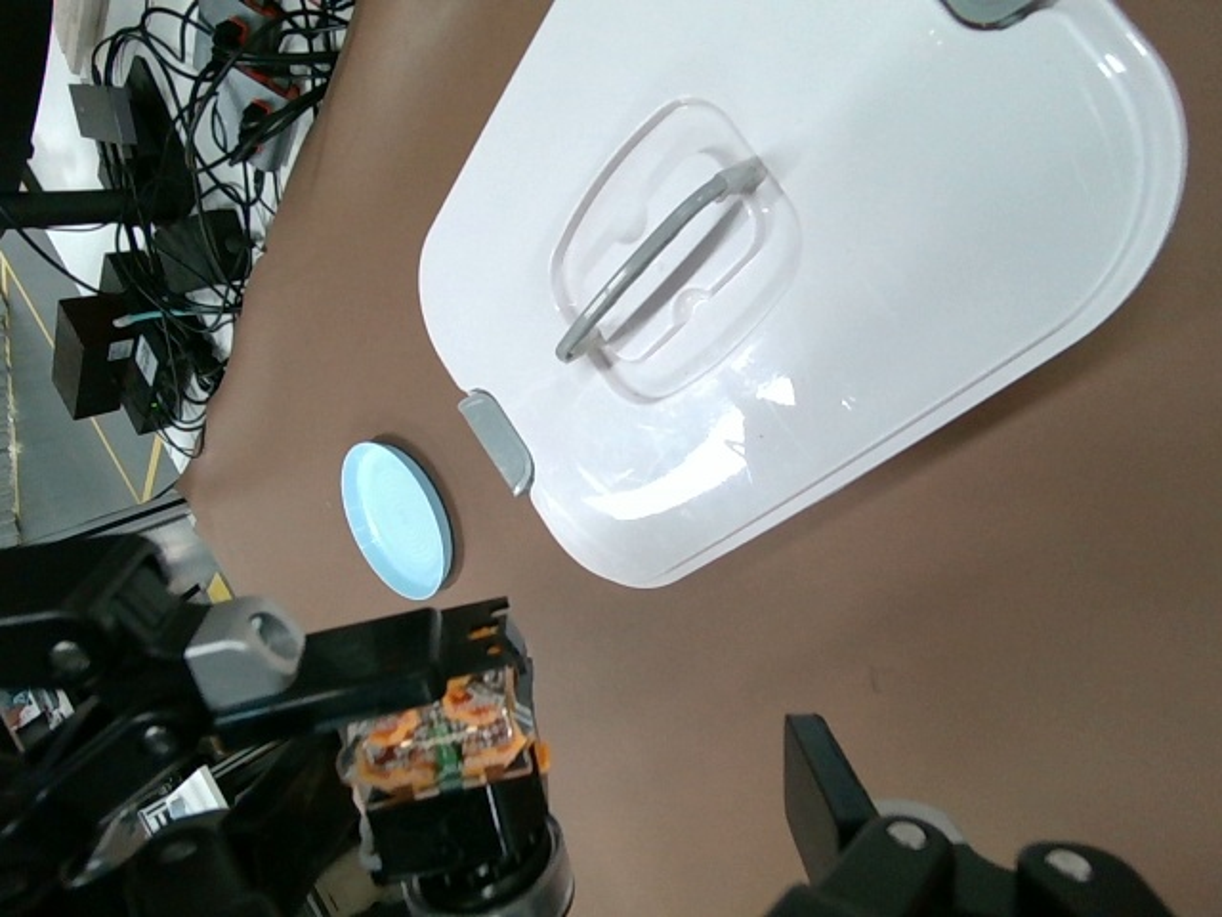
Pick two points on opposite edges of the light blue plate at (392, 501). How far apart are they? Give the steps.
Physical size: about 18.2 cm
Opposite edges: (367, 442), (428, 596)
Size in pixels = sqrt((428 - 367)^2 + (596 - 442)^2) = 166 px
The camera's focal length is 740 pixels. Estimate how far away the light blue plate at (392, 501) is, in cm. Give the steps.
Distance = focal length * physical size / size in pixels = 740 * 18.2 / 166 = 81.1 cm
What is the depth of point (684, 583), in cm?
58.0
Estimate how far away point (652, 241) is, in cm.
27.7
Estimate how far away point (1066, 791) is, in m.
0.43
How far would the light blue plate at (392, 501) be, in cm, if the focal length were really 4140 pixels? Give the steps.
Distance = focal length * physical size / size in pixels = 4140 * 18.2 / 166 = 453.9 cm
